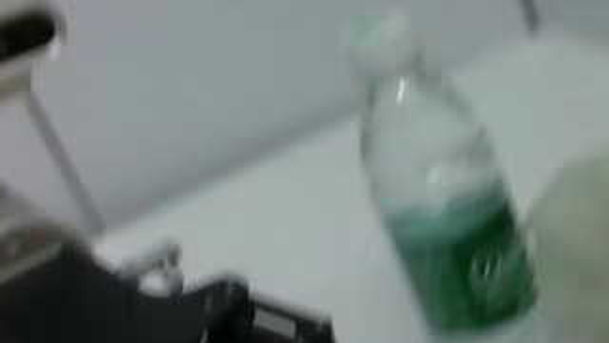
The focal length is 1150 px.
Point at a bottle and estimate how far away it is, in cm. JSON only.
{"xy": [434, 178], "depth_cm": 49.7}
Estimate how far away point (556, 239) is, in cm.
53.4
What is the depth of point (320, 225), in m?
0.765
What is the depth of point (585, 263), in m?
0.528
